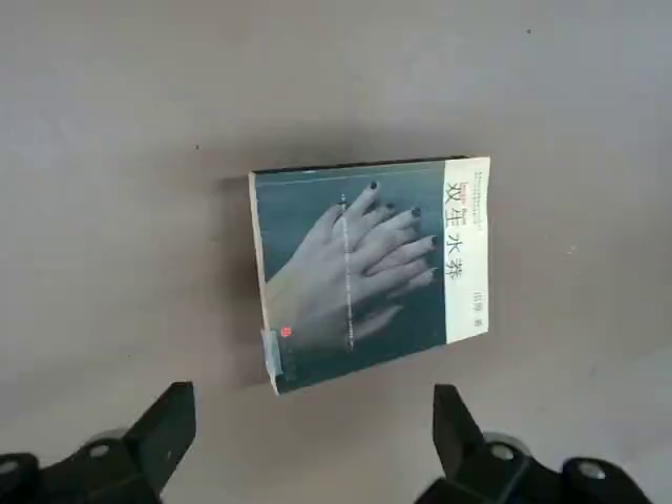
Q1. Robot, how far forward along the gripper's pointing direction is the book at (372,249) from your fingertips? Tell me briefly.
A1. About 17.5 centimeters along the axis.

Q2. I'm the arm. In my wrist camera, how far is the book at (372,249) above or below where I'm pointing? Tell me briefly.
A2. Moving 3.6 centimeters up aligns it.

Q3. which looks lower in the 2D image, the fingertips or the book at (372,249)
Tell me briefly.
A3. In the 2D image, the fingertips appear lower than the book at (372,249).

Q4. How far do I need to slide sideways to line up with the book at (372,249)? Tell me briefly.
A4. About 3.2 centimeters to the right.

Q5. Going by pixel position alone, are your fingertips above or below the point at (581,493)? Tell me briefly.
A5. The fingertips appear above the point at (581,493) in the 2D image.

